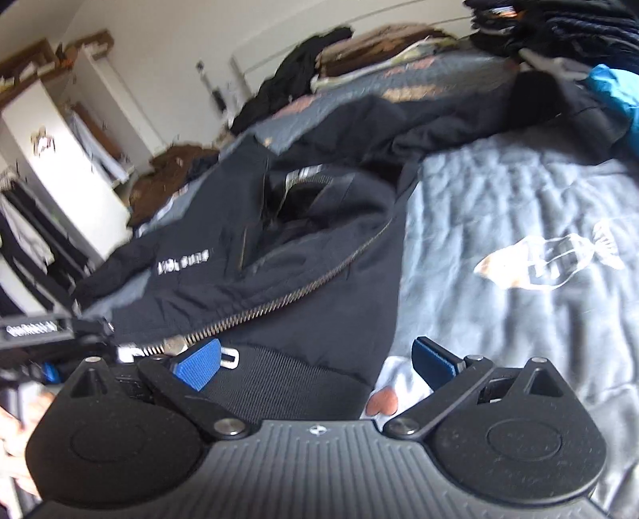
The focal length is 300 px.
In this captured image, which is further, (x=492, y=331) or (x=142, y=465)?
(x=492, y=331)

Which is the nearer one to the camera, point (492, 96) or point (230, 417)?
point (230, 417)

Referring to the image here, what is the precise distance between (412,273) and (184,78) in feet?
7.617

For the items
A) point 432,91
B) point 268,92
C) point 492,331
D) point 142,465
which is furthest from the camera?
point 268,92

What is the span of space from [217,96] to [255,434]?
7.378 ft

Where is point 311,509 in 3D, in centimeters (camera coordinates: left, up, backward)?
(0.1, -3.8, -3.7)

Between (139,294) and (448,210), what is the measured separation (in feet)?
1.710

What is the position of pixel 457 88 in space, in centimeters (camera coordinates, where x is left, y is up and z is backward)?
(-31.9, 41.4, -53.4)

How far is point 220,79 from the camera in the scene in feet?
5.596

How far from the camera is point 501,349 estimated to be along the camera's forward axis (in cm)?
16.7

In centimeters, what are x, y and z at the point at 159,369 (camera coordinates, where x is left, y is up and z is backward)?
(4.8, -3.0, -7.8)

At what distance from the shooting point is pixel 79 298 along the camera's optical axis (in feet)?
2.051

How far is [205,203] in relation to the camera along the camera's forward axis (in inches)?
20.65

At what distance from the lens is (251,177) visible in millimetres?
532

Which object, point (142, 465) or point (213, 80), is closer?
point (142, 465)

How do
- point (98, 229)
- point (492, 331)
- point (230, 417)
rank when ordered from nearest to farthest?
point (230, 417) → point (492, 331) → point (98, 229)

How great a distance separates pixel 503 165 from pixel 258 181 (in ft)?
1.331

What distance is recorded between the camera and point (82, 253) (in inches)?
61.06

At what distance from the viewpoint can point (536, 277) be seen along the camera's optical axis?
0.182 meters

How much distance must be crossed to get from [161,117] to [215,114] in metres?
0.559

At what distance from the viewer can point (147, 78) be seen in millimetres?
1749

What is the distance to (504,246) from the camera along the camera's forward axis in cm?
21.4

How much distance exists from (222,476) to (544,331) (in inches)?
8.07
